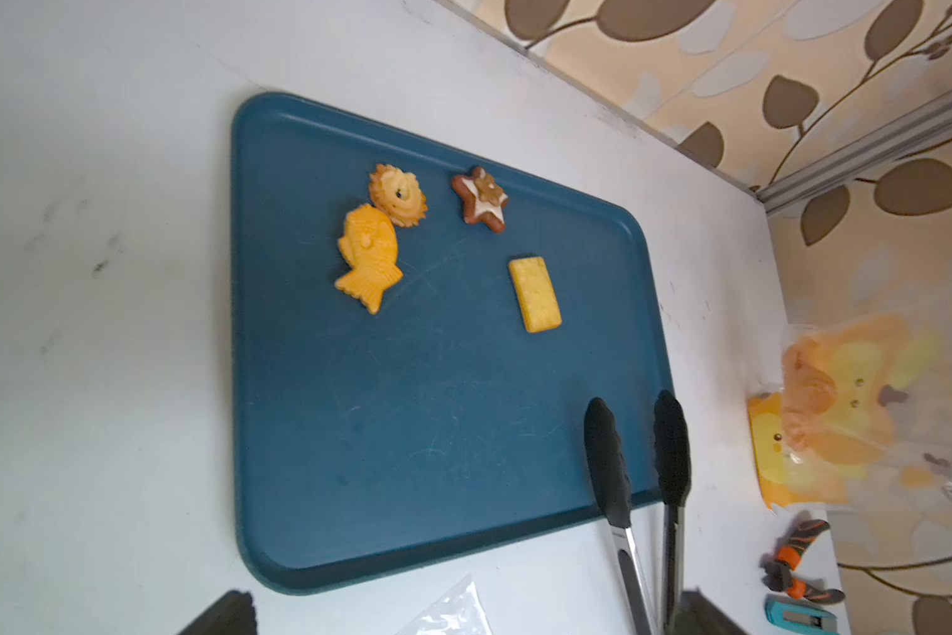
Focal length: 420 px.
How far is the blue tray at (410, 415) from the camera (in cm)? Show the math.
Actual size ≈ 27.2 cm
Edges: (448, 147), (454, 555)
Size in the image = √((454 − 448)² + (555 − 147)²) = 408 px
Depth = focal length × actual size / size in the image = 420 × 27.2 / 408 = 28.0 cm
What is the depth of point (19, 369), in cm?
17.8
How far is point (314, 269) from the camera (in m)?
0.250
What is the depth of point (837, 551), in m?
0.599
